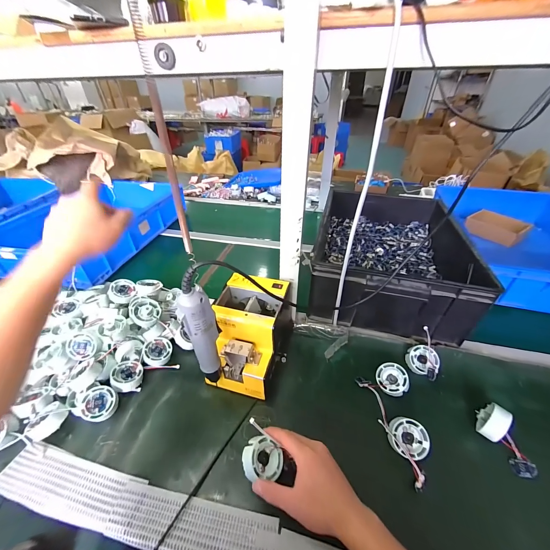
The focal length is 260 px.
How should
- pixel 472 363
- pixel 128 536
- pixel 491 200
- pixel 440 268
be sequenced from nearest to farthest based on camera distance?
pixel 128 536
pixel 472 363
pixel 440 268
pixel 491 200

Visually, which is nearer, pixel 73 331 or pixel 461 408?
pixel 461 408

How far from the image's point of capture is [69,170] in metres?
1.13

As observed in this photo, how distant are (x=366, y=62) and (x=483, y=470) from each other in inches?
25.25

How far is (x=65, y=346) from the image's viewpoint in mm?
504

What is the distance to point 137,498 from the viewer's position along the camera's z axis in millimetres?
360

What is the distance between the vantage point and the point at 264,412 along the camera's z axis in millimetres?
453

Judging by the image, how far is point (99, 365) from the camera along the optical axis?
48.6 centimetres

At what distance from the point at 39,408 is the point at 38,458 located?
0.08 metres

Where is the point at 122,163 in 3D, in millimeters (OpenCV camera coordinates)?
(-839, -614, 1400)

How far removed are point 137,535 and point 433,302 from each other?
1.949ft

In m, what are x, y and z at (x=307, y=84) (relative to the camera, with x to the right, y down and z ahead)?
(0.043, -0.252, 0.337)

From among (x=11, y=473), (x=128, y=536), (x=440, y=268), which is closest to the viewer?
(x=128, y=536)

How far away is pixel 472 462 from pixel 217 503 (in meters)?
0.40

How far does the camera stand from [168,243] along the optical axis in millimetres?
1064

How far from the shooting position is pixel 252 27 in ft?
1.15

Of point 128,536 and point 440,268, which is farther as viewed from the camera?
point 440,268

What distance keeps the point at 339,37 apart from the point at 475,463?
674 millimetres

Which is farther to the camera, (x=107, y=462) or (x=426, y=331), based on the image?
(x=426, y=331)

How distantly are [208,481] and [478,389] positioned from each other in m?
0.52

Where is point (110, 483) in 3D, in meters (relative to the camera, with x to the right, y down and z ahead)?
(-0.239, 0.303, 0.370)

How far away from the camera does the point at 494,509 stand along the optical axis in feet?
1.22

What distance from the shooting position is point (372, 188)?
4.512 ft
